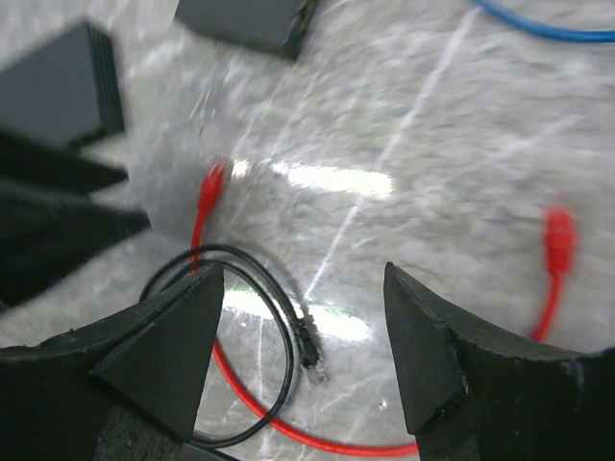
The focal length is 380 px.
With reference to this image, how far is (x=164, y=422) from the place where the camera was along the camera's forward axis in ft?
0.306

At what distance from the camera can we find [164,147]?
0.313 metres

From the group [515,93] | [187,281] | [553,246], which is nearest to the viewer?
[187,281]

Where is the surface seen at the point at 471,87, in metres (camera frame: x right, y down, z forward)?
(0.097, -0.087, 0.233)

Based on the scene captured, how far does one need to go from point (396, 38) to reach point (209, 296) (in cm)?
21.3

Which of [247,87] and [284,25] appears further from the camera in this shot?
[247,87]

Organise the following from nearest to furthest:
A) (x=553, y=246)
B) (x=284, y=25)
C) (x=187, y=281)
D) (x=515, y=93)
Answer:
1. (x=187, y=281)
2. (x=553, y=246)
3. (x=515, y=93)
4. (x=284, y=25)

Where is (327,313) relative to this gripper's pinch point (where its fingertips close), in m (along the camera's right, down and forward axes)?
(0.014, 0.039, 0.107)

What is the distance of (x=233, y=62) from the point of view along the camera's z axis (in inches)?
11.59

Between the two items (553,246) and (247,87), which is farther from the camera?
(247,87)

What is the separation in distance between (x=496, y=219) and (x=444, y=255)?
37 millimetres

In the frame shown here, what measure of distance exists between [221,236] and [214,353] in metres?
0.088

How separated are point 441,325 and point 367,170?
177 mm

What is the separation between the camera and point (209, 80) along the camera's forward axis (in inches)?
11.84

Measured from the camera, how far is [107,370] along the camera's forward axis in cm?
6.8

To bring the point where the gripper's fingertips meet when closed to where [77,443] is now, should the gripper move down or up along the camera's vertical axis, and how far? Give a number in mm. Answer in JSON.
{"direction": "down", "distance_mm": 19}

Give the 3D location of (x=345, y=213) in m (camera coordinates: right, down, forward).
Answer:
(0.021, -0.010, 0.256)

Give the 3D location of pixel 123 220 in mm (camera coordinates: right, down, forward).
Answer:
(-106, -4, 209)

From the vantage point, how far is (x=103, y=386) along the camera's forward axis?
0.220 feet

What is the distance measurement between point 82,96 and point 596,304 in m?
0.398

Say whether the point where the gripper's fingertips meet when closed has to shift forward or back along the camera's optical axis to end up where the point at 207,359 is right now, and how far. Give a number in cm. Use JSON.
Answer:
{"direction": "back", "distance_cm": 2.1}

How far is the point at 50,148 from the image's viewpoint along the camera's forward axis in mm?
237

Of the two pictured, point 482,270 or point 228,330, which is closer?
point 482,270

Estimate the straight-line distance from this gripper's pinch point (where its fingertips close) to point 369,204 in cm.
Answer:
11.5

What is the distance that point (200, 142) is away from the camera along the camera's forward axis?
301 millimetres

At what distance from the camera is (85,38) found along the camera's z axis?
1.036 feet

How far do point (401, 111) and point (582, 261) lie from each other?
138mm
